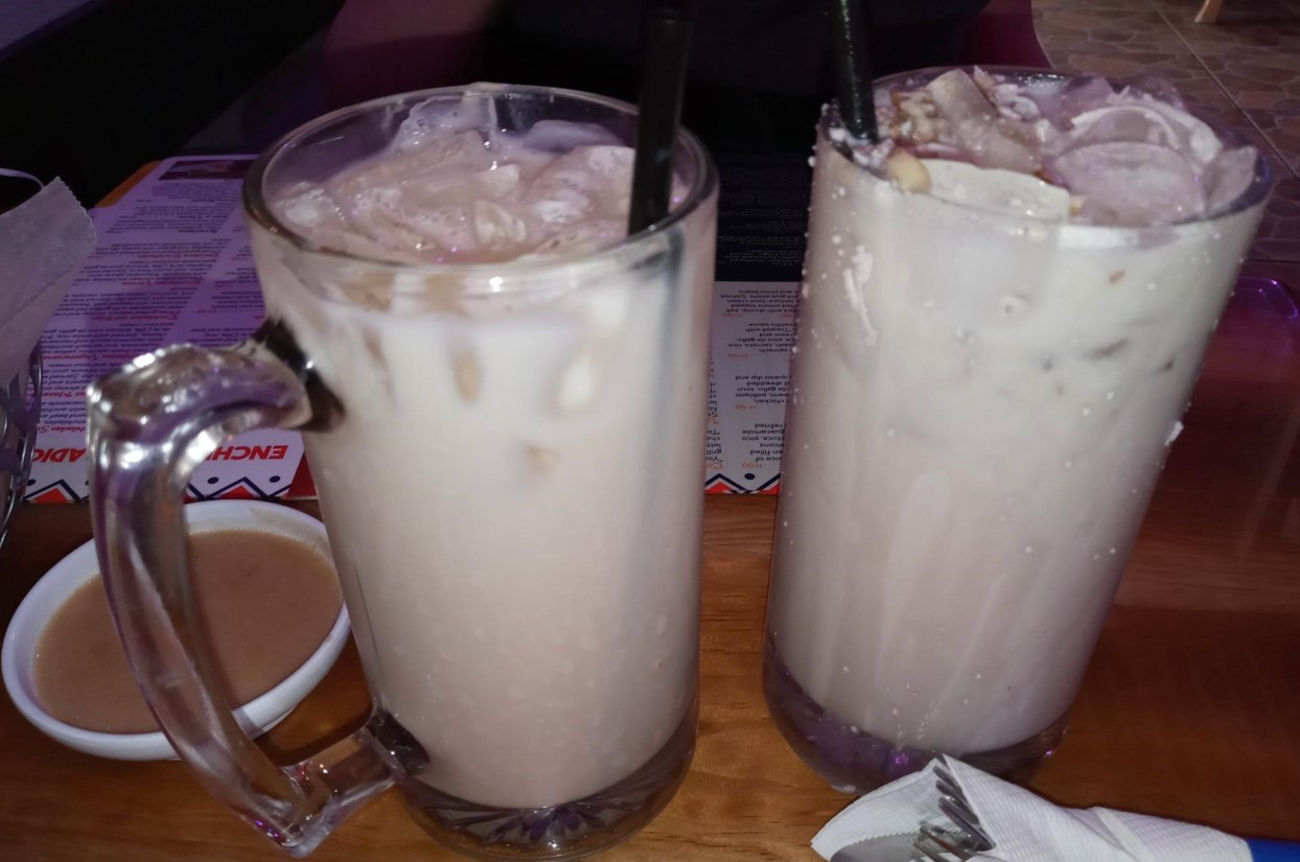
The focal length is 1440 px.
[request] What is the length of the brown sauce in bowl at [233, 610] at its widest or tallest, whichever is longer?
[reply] roughly 77 millimetres
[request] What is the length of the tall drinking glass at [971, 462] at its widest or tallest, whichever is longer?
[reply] roughly 148 millimetres
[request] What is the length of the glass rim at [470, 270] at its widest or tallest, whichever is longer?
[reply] roughly 86 millimetres
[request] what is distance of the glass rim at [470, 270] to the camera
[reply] roughly 242 millimetres
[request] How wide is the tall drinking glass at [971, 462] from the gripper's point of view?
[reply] roughly 72 millimetres
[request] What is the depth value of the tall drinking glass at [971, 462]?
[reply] roughly 280 millimetres
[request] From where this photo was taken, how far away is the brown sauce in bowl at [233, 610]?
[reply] roughly 355 millimetres
